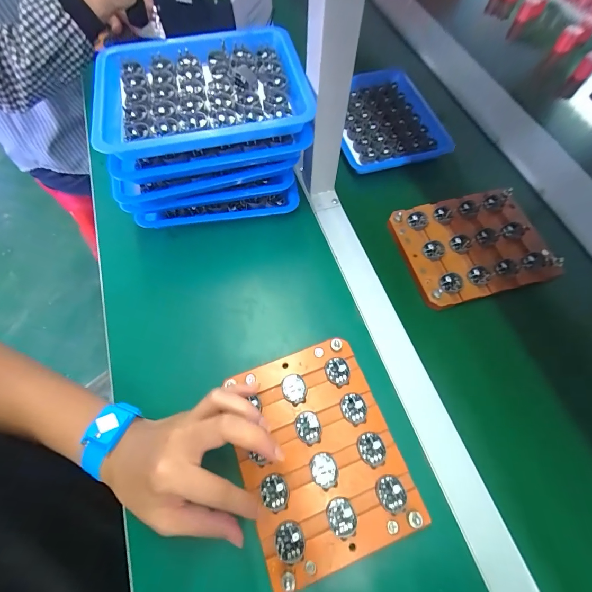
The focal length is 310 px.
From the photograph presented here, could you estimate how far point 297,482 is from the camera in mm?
292

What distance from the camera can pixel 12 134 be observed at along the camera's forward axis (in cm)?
65.6

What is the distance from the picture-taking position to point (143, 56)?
1.167ft

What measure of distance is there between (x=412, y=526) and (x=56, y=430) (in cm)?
33.6

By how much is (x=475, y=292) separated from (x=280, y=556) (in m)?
0.352

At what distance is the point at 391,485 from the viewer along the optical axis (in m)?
0.288

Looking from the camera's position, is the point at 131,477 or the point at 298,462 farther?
the point at 298,462

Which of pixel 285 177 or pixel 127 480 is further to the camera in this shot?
pixel 285 177

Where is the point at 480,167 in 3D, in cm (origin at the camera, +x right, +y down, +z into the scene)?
(34.2, -23.9, 57.4)

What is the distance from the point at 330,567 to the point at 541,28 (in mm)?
1197

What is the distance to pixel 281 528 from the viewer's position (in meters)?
0.275

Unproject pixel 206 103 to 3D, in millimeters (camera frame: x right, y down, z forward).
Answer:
(-97, -209, 336)

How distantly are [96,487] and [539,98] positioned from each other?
1462 mm

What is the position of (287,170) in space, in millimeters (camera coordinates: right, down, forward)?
(-10, -151, 372)

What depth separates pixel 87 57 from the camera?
20.72 inches

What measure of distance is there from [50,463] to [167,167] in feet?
0.988

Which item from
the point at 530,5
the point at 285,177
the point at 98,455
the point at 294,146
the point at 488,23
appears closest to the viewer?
the point at 98,455

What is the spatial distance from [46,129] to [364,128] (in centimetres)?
67.0

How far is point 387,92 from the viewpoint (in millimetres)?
555

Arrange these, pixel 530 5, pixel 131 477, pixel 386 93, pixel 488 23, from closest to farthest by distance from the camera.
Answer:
pixel 131 477 < pixel 386 93 < pixel 530 5 < pixel 488 23

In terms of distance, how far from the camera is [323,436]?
1.006 feet

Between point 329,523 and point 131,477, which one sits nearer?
point 131,477

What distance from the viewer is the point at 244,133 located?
11.90 inches
